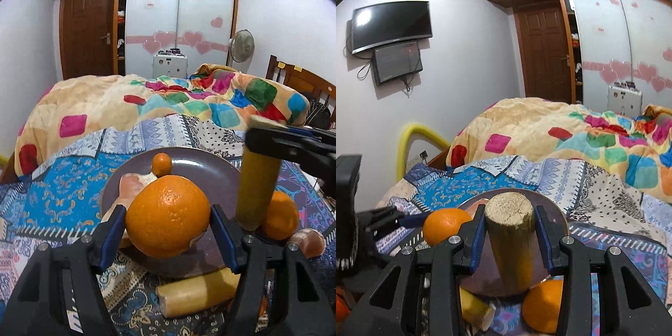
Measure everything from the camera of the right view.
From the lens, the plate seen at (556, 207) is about 24.0 cm away.
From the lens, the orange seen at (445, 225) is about 15.4 cm away.
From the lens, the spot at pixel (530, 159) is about 48.7 cm away.
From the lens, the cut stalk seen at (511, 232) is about 9.6 cm away.
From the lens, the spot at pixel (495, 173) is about 45.5 cm away.
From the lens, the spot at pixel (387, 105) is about 88.5 cm away.
